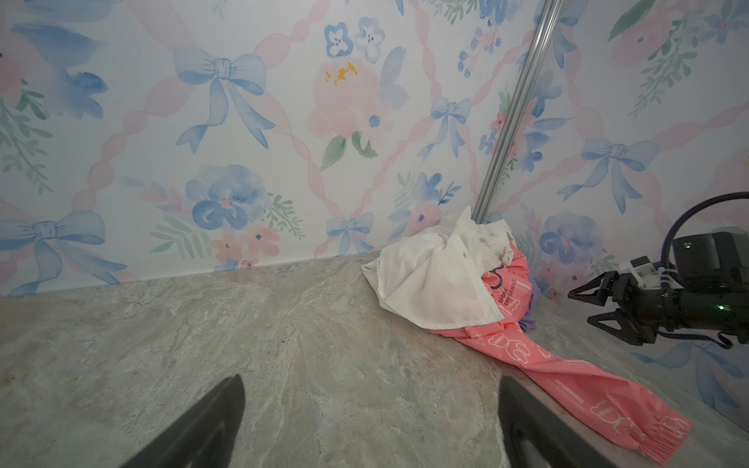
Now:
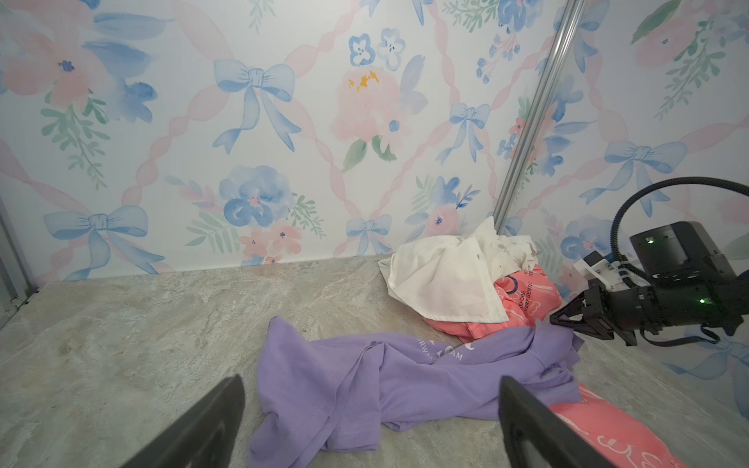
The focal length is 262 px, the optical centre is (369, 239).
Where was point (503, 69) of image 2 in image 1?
[484, 63]
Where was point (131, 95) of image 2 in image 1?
[75, 87]
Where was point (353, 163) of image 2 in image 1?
[332, 160]
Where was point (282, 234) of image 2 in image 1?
[258, 236]
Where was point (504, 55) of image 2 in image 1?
[486, 48]
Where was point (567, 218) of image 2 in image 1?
[546, 214]
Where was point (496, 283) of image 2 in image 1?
[483, 279]
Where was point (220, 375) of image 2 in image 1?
[191, 396]
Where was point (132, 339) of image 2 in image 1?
[88, 361]
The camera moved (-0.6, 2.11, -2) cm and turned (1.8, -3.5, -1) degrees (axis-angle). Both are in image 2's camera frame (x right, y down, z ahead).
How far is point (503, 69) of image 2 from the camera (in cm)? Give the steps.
Same point in image 1: (484, 63)
Lens distortion: small, but non-square pixels can throw off triangulation
Depth by eye ≈ 72.6 cm
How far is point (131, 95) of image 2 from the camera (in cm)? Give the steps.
Same point in image 1: (75, 87)
Lens distortion: small, but non-square pixels can throw off triangulation
Depth by eye ≈ 43.9 cm
